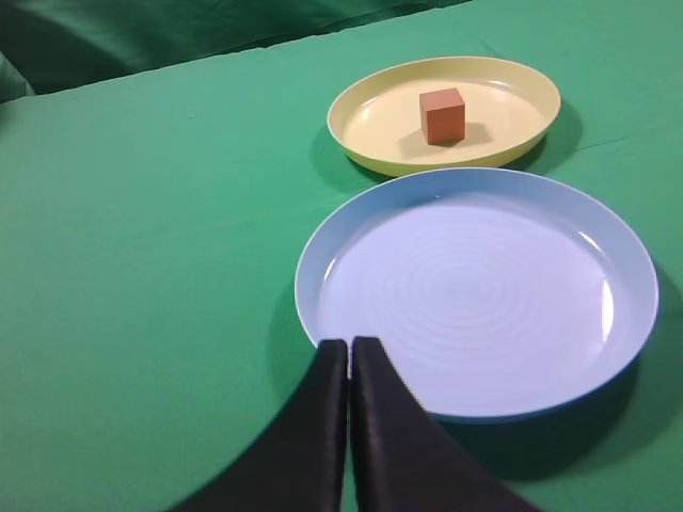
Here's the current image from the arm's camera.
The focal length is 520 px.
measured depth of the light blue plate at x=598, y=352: 27.0 centimetres
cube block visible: Yes
